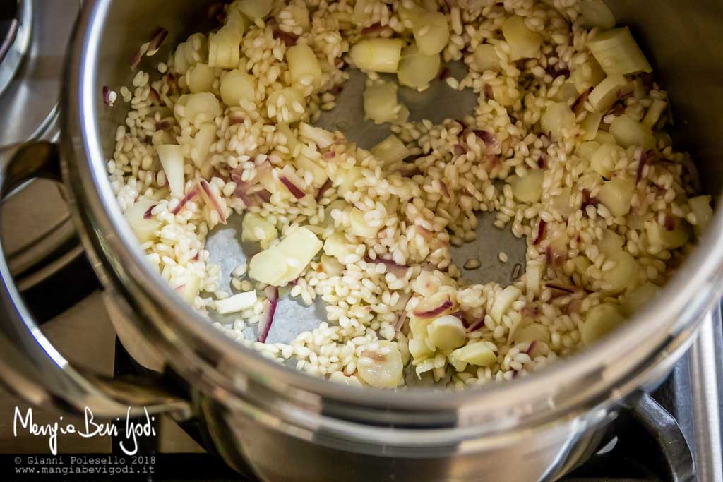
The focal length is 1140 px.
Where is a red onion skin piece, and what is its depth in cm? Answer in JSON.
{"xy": [267, 312], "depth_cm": 40.8}
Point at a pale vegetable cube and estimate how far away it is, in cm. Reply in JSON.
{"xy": [619, 53], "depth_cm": 41.5}
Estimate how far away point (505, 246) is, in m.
0.42
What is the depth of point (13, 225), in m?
0.42
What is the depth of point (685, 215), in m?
0.39
